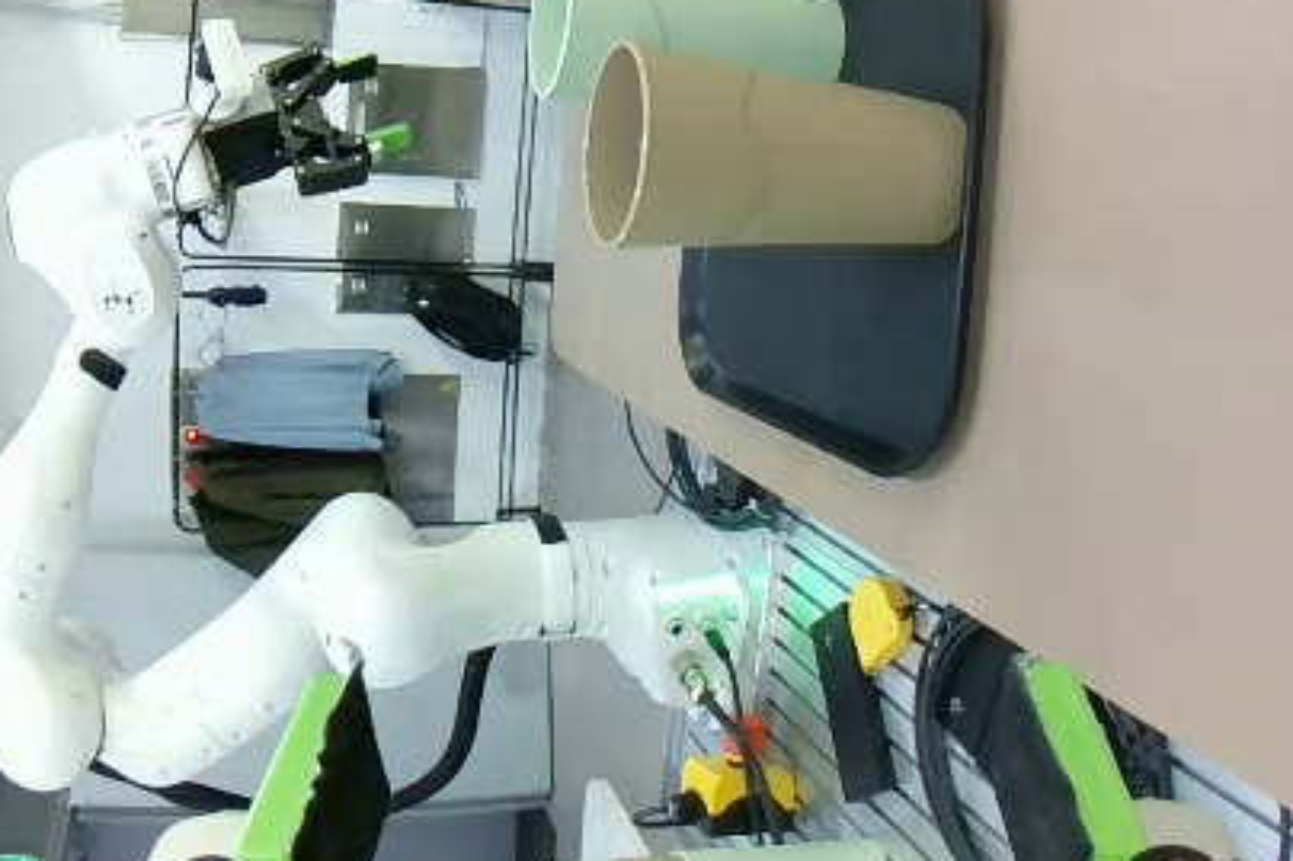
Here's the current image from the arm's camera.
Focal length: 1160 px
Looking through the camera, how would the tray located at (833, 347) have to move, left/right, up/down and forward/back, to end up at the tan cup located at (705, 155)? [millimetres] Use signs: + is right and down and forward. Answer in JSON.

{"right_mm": -75, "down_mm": -71, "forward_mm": -179}

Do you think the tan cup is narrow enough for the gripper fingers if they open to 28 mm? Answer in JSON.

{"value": false}

